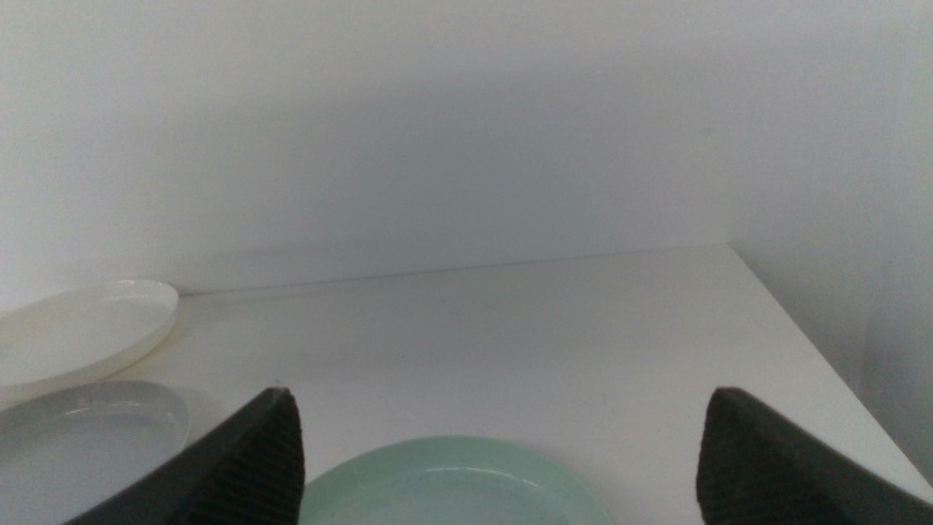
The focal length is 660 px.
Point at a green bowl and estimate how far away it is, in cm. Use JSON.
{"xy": [452, 480], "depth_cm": 38.2}
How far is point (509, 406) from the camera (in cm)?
44.7
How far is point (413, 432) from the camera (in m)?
0.43
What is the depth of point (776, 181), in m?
0.62
